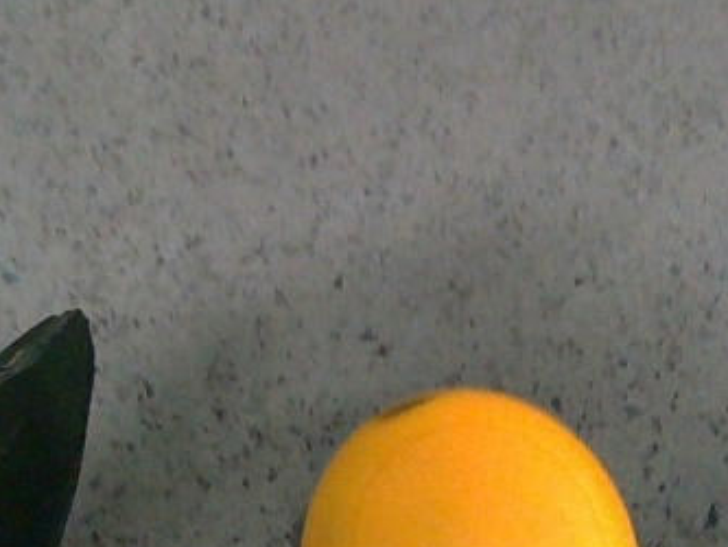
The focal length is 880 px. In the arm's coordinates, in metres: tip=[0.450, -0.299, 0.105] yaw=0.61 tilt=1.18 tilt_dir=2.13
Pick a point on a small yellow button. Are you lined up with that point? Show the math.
Small yellow button: at (471, 524)
Spot straight below the gripper: (350, 513)
Error right in the picture ≈ 0.002 m
Error up in the picture ≈ -0.021 m
Picture right, in the arm's axes = (cos(yaw), sin(yaw)) = (cos(0.61), sin(0.61)) = (0.820, 0.573)
Picture up, in the arm's axes = (-sin(yaw), cos(yaw)) = (-0.573, 0.820)
Move = error right * picture right + error up * picture up = 0.002 * (0.820, 0.573) + (-0.021) * (-0.573, 0.820) = (0.014, -0.016) m
New position = tip + move = (0.450, -0.299) + (0.014, -0.016) = (0.464, -0.315) m
Distance to move = sqrt(0.014^2 + (-0.016)^2) = 0.021 m
Lined up (within 0.02 m)? 0.021 >= 0.02, so no
